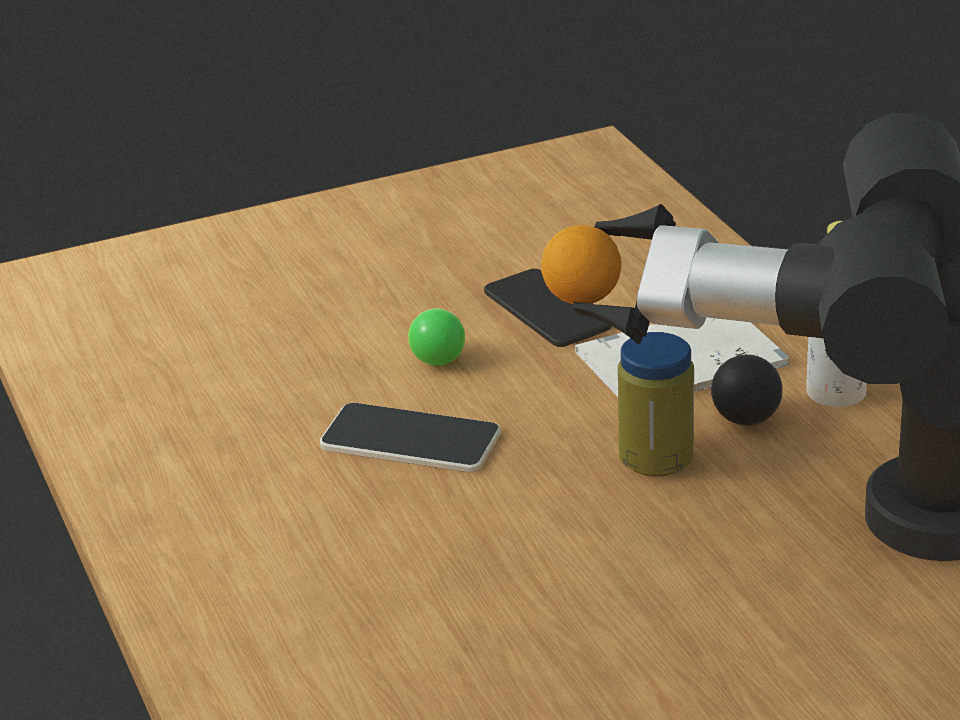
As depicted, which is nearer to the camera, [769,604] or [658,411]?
[769,604]

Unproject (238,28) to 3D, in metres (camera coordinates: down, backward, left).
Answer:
(-0.724, -4.684, 0.528)

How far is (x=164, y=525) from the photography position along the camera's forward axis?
75.60 inches

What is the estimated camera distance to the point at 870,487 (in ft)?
6.109

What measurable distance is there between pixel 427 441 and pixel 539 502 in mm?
139

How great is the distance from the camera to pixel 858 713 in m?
1.663

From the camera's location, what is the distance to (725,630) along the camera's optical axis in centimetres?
175.8

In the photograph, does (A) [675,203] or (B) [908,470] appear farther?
(A) [675,203]

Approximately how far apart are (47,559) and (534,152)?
995 mm

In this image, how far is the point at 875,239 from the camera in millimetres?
1616

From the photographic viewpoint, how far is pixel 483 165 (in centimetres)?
251.3

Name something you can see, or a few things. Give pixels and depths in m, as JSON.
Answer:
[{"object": "phone", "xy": [543, 309], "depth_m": 2.203}]

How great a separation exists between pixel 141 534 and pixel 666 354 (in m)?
0.494

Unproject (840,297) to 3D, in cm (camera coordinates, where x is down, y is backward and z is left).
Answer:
(-4.6, -157.7, -26.5)

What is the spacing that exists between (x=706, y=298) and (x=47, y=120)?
287.1cm

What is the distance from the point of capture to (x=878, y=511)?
6.025ft

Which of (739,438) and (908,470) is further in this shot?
(739,438)

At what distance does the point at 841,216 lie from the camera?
3.813 m
